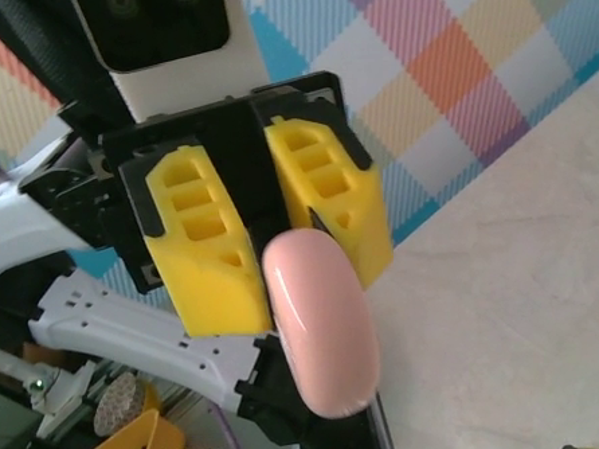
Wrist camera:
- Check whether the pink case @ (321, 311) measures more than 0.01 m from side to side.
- yes
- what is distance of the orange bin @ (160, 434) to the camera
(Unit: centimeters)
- 77 cm
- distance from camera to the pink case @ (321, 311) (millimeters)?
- 120 mm
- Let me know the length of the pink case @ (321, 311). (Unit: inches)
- 2 in
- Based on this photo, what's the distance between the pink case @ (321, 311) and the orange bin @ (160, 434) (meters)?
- 0.75 m
